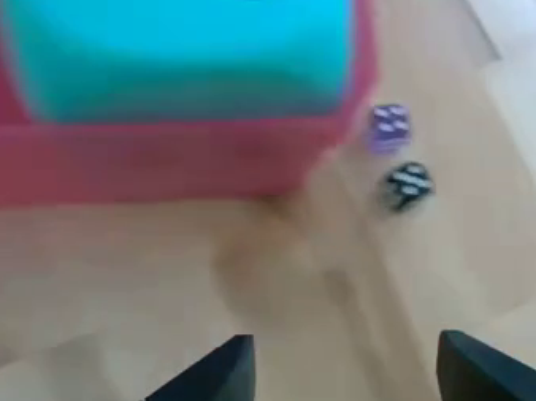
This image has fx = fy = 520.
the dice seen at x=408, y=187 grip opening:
2 cm
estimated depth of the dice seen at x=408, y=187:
19 cm
